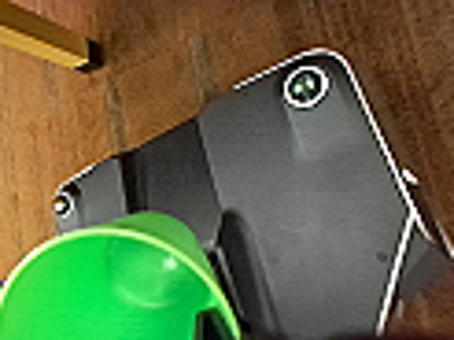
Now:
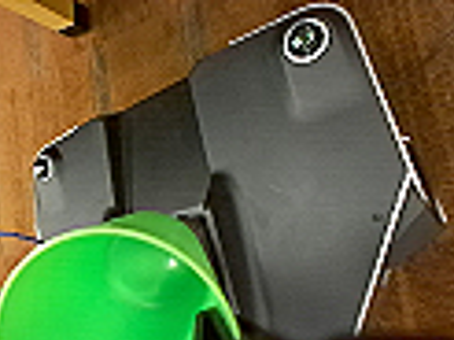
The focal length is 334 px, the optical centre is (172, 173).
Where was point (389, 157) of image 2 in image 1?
[391, 197]
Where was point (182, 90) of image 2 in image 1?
[193, 129]
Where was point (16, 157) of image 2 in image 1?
[38, 186]
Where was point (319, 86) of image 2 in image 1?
[321, 129]
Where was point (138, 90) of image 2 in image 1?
[151, 123]
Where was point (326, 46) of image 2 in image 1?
[326, 90]
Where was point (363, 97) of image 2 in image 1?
[363, 141]
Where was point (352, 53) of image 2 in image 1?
[352, 102]
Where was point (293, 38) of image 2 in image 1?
[293, 86]
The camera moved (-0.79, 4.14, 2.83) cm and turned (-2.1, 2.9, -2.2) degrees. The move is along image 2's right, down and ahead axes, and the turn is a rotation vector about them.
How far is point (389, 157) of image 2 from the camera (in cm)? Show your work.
In image 1: (391, 197)
Lens distortion: small
Without the rotation = (391, 197) rotated by (2.1, -2.9, 2.2) degrees = (366, 192)
Parallax in y = 192 − 157 = 35 px
Pixels from centre = 192 − 173 = 19 px
Depth = (focal length × move down − pixels from centre × move ahead) / parallax = (334 × 4.14 − 19 × 2.83) / 35 = (1382.76 − 53.77) / 35 = 1328.99 / 35 = 38.0 cm
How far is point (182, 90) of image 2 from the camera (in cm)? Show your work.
In image 1: (193, 129)
Lens distortion: small
Without the rotation = (193, 129) rotated by (2.1, -2.9, 2.2) degrees = (178, 117)
Parallax in y = 117 − 90 = 27 px
Pixels from centre = 117 − 173 = -56 px
Depth = (focal length × move down − pixels from centre × move ahead) / parallax = (334 × 4.14 − (-56) × 2.83) / 27 = (1382.76 − (-158.48)) / 27 = 1541.24 / 27 = 57.1 cm
